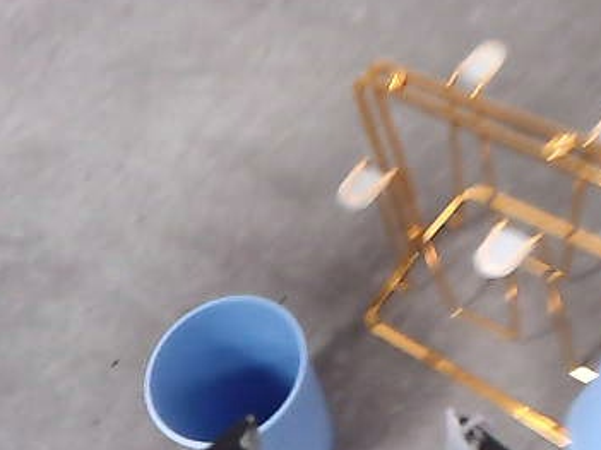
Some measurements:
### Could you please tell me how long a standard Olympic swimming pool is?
A standard Olympic swimming pool is 50 metres long.

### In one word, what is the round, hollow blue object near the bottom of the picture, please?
Cup

### I want to know how far the surface at <16, 14> is from the camera. Use cm.
Close to 80.3 centimeters.

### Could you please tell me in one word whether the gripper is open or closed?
Open

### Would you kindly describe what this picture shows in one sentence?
A blue cup and a gold-coloured wire rack with pale tips stand on a plain grey surface, with part of another blue object at the right edge and the tips of a gripper at the bottom.

